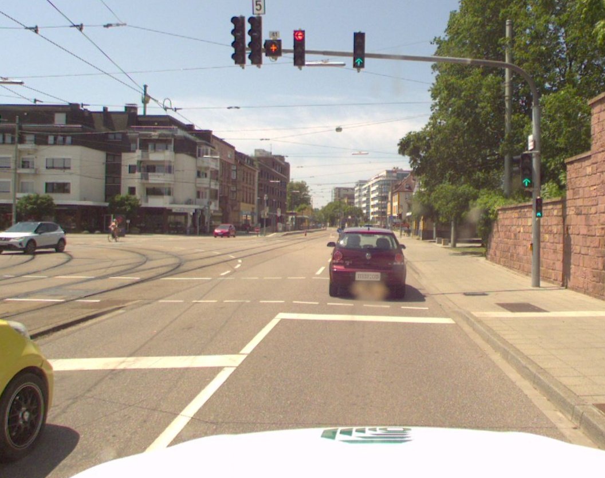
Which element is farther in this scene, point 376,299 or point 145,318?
point 376,299

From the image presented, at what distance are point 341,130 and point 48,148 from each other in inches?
1638

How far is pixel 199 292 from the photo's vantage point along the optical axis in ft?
41.8

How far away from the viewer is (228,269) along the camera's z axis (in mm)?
19440

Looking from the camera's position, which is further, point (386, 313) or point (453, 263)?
point (453, 263)

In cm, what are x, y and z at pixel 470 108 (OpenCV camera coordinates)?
(708, -538, 2244)

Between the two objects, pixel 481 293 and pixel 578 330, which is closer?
pixel 578 330

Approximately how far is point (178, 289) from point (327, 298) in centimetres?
394

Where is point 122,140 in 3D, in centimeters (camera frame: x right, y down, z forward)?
(-2219, -1226, 7216)

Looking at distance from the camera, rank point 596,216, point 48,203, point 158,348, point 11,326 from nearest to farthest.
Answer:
1. point 11,326
2. point 158,348
3. point 596,216
4. point 48,203

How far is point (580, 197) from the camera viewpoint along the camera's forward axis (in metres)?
11.4

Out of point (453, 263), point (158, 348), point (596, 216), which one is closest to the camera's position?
point (158, 348)

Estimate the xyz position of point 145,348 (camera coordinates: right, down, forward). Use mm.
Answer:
(-1876, 1321, 7117)

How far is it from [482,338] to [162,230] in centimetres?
6744

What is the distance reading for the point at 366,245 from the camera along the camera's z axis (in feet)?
37.6

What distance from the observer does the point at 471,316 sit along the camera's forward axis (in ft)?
28.2

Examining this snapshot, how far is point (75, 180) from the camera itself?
6688cm

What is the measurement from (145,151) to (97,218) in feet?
33.3

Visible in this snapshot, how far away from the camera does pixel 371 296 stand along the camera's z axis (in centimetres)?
1181

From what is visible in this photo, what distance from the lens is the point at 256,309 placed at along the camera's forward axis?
32.4ft

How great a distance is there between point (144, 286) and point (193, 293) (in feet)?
7.42

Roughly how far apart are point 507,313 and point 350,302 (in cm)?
306

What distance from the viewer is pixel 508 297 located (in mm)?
10873
